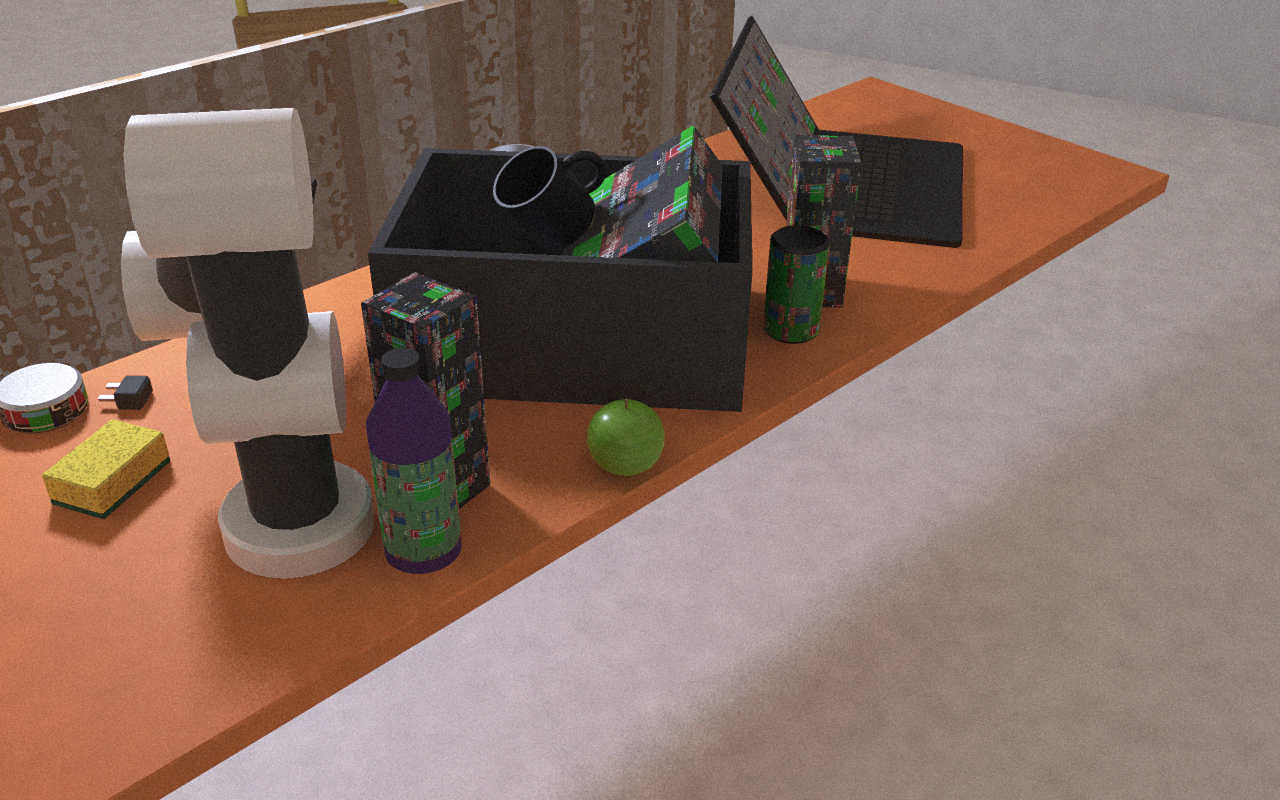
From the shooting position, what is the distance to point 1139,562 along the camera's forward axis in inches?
81.48

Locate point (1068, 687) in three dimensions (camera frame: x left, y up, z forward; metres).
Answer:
(-0.661, -0.443, 1.836)

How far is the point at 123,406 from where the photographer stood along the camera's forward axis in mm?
1240

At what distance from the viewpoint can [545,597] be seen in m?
1.980

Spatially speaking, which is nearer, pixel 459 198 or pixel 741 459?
pixel 459 198

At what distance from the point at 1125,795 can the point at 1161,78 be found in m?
2.813

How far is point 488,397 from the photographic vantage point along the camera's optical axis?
49.92 inches

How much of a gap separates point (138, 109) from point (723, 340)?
88.4cm

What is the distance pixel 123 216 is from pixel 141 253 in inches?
24.35

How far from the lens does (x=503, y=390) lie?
1.261 meters

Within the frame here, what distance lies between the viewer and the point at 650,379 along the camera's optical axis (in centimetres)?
124.1

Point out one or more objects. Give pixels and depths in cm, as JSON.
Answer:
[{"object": "bottle", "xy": [413, 469], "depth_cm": 98.2}, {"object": "can", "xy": [42, 398], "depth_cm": 119.9}]

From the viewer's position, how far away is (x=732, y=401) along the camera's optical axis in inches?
49.20

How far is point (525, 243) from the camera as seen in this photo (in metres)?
1.438

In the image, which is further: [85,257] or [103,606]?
[85,257]

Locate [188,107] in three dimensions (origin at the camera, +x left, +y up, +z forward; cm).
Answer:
(61.0, 39.5, 160.9)

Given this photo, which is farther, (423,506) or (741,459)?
(741,459)

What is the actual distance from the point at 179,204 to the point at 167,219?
0.014 metres
